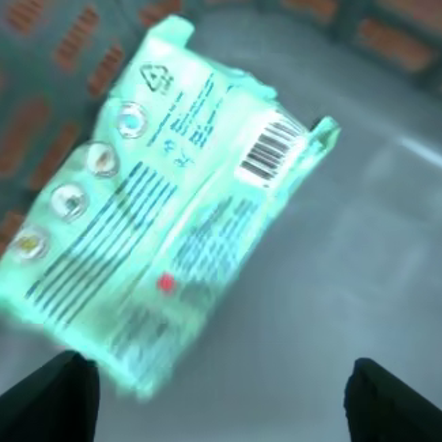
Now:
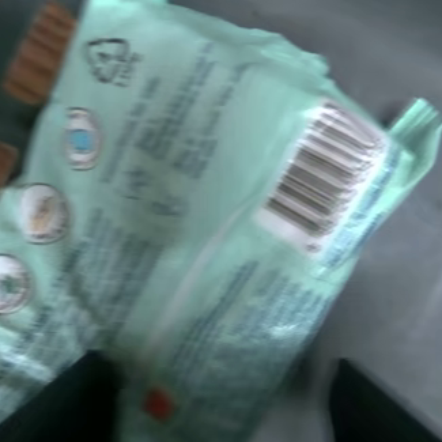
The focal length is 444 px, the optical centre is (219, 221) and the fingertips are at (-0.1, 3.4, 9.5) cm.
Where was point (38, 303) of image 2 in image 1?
[91, 214]
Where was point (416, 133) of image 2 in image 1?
[325, 134]
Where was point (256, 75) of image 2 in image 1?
[237, 91]
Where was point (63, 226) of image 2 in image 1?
[114, 169]
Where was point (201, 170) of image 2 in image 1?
[204, 143]
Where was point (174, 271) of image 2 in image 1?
[184, 199]
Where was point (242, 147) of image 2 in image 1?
[228, 131]
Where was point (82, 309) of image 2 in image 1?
[122, 217]
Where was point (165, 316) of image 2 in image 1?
[176, 225]
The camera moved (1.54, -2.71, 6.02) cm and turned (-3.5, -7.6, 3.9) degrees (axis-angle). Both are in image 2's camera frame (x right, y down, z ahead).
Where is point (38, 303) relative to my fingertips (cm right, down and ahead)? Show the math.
Same point in image 1: (91, 214)
Lens distortion: small
Corrected for the turn = (91, 214) rotated by (3.5, 7.6, -3.9) degrees = (151, 194)
Parallax in x = 151 − 38 = 113 px
Pixels from centre = 151 − 219 = -68 px
Depth = (focal length × move right − pixels from centre × move ahead) / parallax = (444 × 1.54 − (-68) × 6.02) / 113 = (683.76 − (-409.36)) / 113 = 1093.12 / 113 = 9.7 cm
Right of the camera = (x − centre x) × depth / focal length = (38 − 219) × 9.7 / 444 = -4.0 cm
Down from the camera = (y − centre y) × depth / focal length = (303 − 221) × 9.7 / 444 = 1.8 cm
Offset = (right, down, depth) − fingertips = (-4.0, 1.8, 9.7) − (-0.1, 3.4, 9.5) = (-3.9, -1.6, 0.2) cm
Would closing now pinch that exact spot? maybe
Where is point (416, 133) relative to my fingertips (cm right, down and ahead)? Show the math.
Same point in image 1: (325, 134)
Lens distortion: small
Corrected for the turn = (325, 134) rotated by (3.5, 7.6, -3.9) degrees = (384, 92)
Parallax in y = 92 − 133 = -41 px
Pixels from centre = 92 − 221 = -129 px
Depth = (focal length × move down − pixels from centre × move ahead) / parallax = (444 × (-2.71) − (-129) × 6.02) / (-41) = (-1203.24 − (-776.58)) / (-41) = -426.66 / (-41) = 10.4 cm
Right of the camera = (x − centre x) × depth / focal length = (416 − 219) × 10.4 / 444 = 4.6 cm
Down from the camera = (y − centre y) × depth / focal length = (133 − 221) × 10.4 / 444 = -2.1 cm
Offset = (right, down, depth) − fingertips = (4.6, -2.1, 10.4) − (-0.1, 3.4, 9.5) = (4.7, -5.5, 0.9) cm
Would closing now pinch that exact spot? no
